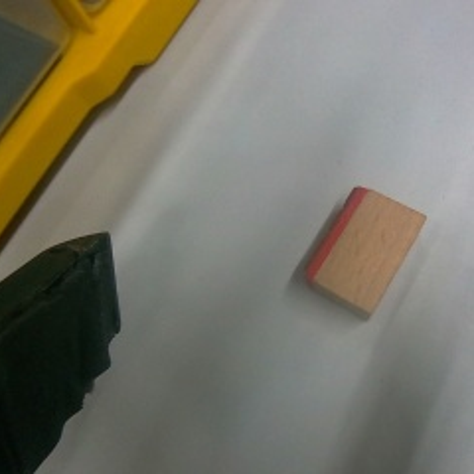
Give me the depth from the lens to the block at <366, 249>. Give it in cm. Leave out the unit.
13.1
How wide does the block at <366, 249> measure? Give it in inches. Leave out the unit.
0.9
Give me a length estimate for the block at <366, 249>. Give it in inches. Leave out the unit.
1.4
